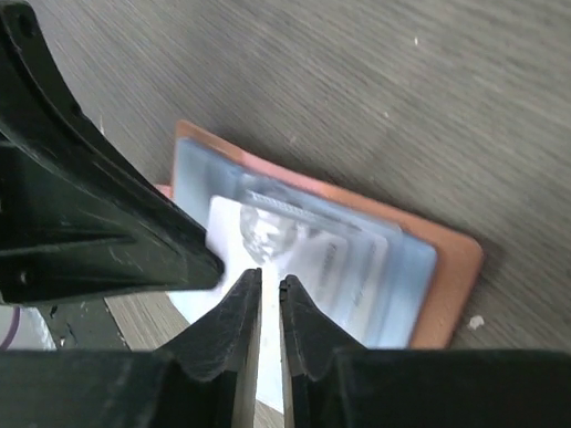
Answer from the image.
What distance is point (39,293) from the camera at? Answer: The z-distance from the camera to point (39,293) is 15.7 centimeters.
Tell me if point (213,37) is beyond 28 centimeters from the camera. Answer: nope
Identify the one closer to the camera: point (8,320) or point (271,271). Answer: Of point (8,320) and point (271,271), the one in front from the camera's view is point (271,271).
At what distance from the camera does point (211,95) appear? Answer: In this image, the depth of point (211,95) is roughly 22.5 centimeters.
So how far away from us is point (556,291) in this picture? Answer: The camera sees point (556,291) at a depth of 12.2 centimeters.
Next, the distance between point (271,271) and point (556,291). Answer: Taking depth into account, point (271,271) and point (556,291) are 9.1 centimeters apart.
